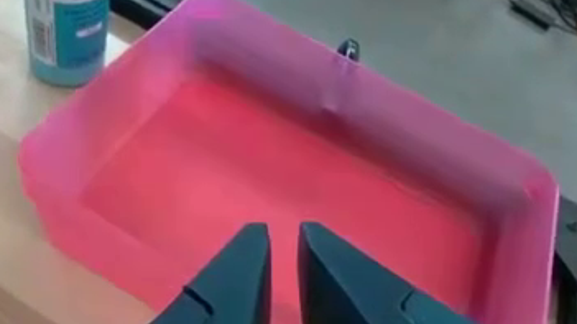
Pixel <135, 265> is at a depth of 240 millimeters.
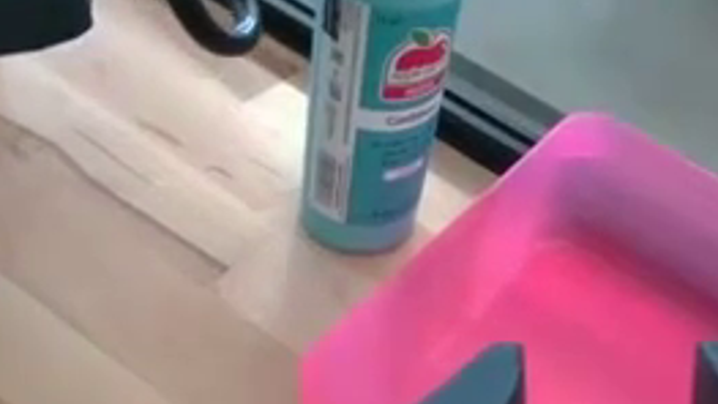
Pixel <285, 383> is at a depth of 332 millimeters.
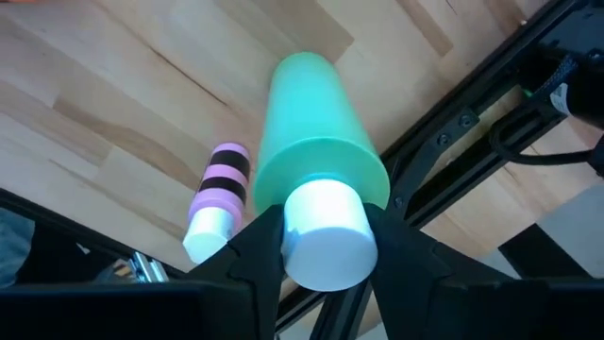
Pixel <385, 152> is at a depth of 252 millimeters.
